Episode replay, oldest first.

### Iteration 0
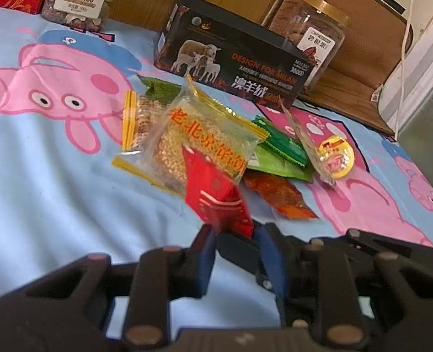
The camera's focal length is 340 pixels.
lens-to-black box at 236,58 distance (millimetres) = 424
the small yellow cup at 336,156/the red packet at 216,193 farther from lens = small yellow cup

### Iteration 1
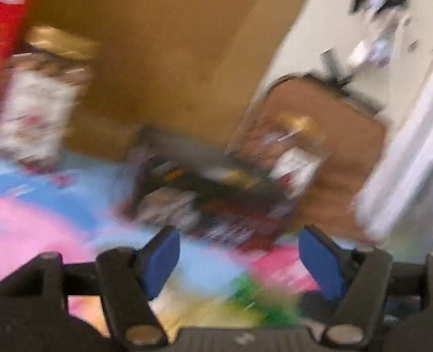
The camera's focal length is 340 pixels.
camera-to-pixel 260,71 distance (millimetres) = 573
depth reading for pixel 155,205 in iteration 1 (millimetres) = 367
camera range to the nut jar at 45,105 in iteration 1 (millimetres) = 337
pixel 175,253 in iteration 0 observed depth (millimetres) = 101
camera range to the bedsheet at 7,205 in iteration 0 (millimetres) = 183
